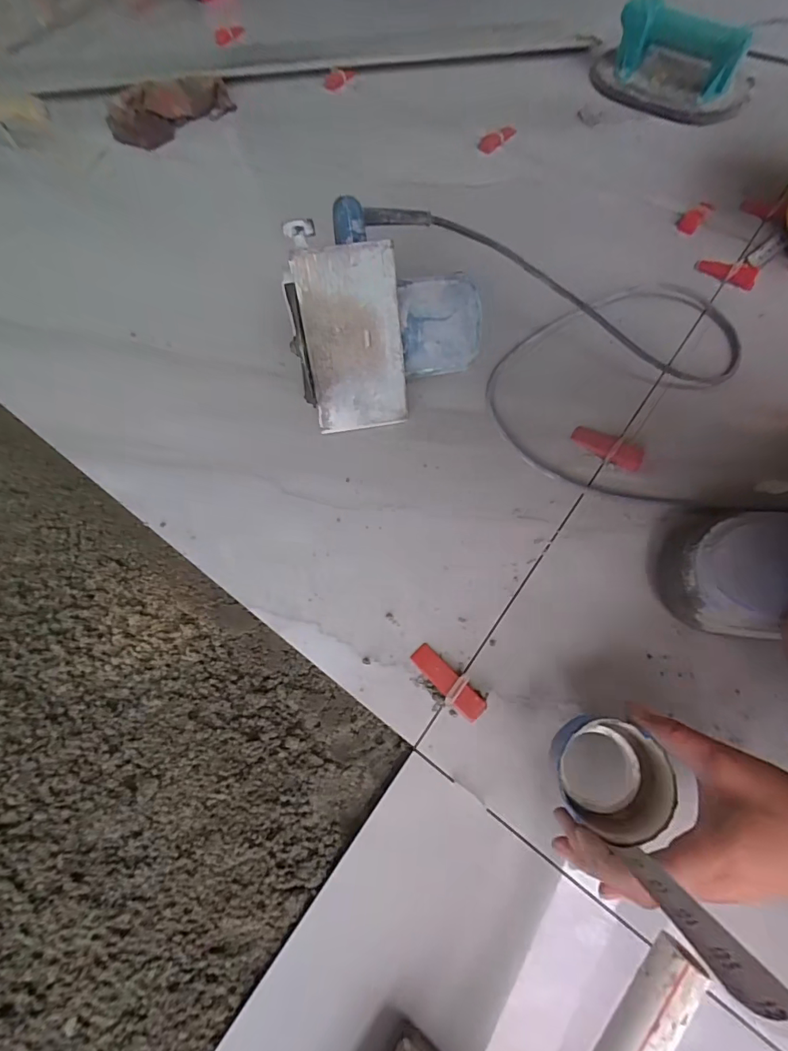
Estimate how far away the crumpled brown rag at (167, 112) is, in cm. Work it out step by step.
Edges: (111, 135), (223, 80)
Real size ≈ 20.1 cm
Apparent size = sqrt((223 - 111)^2 + (135 - 80)^2) = 125 px
Focal length ≈ 450 px
Distance from the camera = focal length * real size / apparent size = 450 * 20.1 / 125 = 72.4 cm
